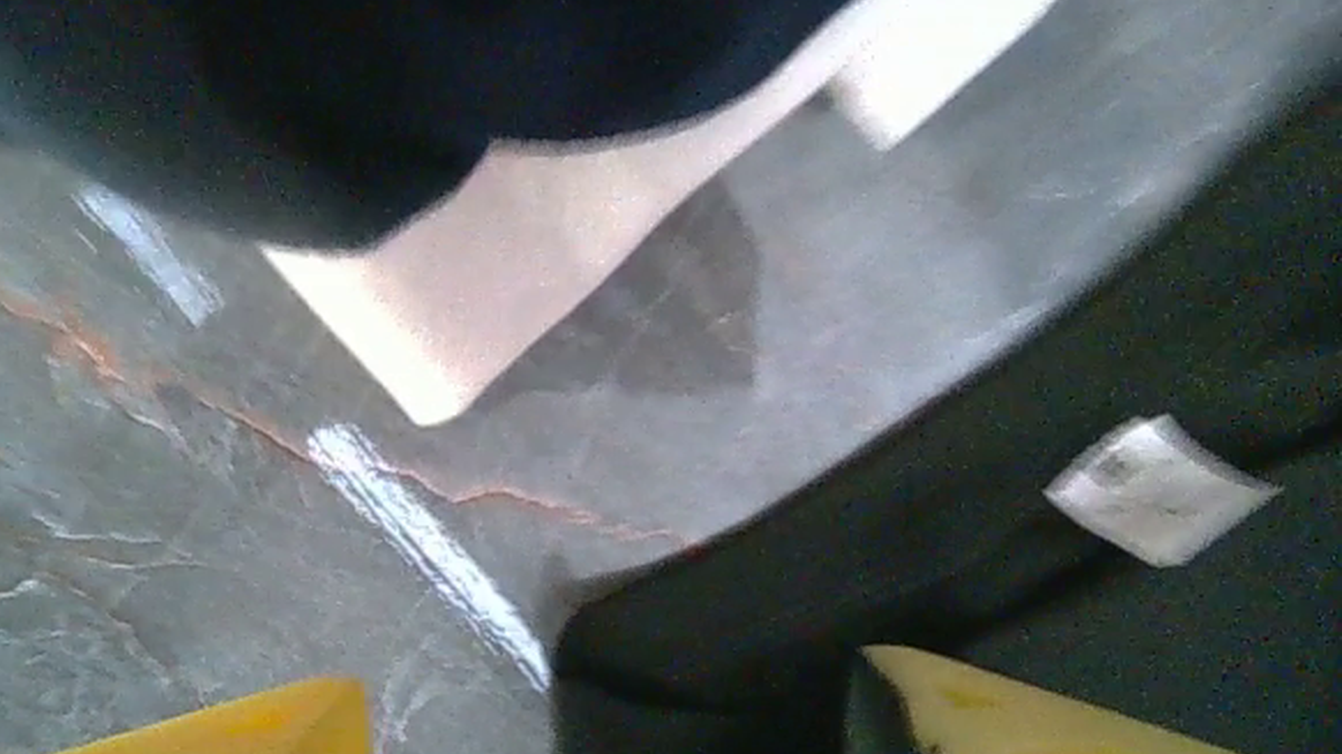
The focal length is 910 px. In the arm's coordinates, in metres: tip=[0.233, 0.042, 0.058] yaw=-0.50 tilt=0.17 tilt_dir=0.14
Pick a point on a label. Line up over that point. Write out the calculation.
Label: at (1149, 492)
Going straight down, the gripper lands at: (565, 488)
Gap right in the picture: about 0.088 m
Gap up in the picture: about -0.003 m
Picture right, in the arm's axes = (cos(yaw), sin(yaw)) = (cos(-0.50), sin(-0.50)) = (0.878, -0.479)
Picture up, in the arm's axes = (-sin(yaw), cos(yaw)) = (0.479, 0.878)
Move = gap right * picture right + gap up * picture up = 0.088 * (0.878, -0.479) + (-0.003) * (0.479, 0.878) = (0.076, -0.045) m
Target = tip + move = (0.233, 0.042) + (0.076, -0.045) = (0.309, -0.003) m
Length of the move = sqrt(0.076^2 + (-0.045)^2) = 0.088 m
Already lined up (within 0.02 m)? 0.088 >= 0.02, so no
